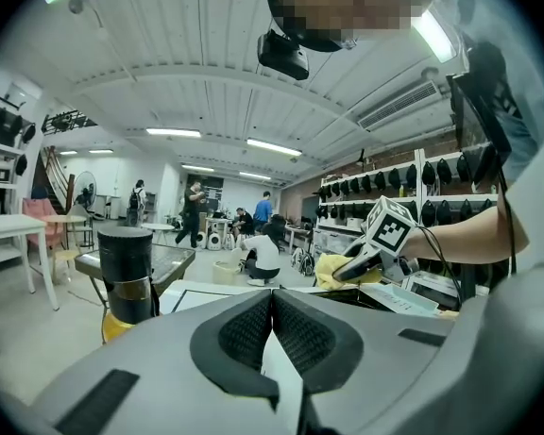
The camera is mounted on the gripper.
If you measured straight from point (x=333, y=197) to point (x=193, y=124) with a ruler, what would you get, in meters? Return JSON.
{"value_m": 3.67}
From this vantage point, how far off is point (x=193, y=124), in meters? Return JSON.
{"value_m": 2.75}
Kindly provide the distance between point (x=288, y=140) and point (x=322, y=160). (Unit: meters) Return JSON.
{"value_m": 1.49}
